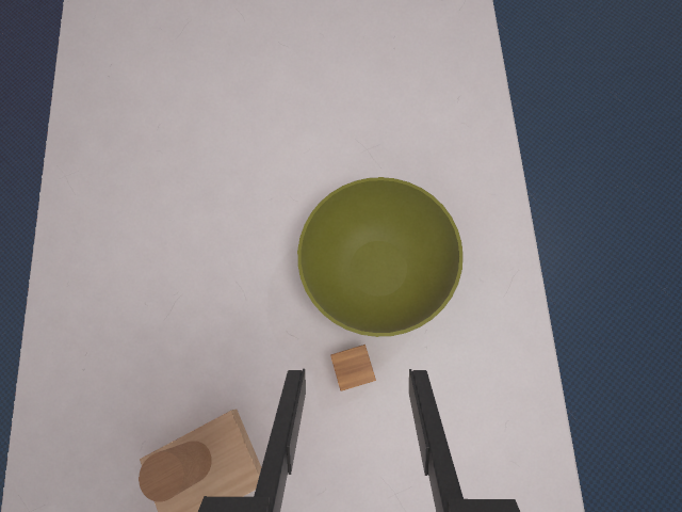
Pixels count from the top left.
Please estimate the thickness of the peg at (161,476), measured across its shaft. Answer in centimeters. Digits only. 3.3
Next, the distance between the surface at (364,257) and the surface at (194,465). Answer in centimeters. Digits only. 22.5
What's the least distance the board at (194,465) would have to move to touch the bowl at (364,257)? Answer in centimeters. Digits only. 11.8
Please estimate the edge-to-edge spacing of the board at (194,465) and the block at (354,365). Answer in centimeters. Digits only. 9.2
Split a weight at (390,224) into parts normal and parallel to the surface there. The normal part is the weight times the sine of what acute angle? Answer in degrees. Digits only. 50
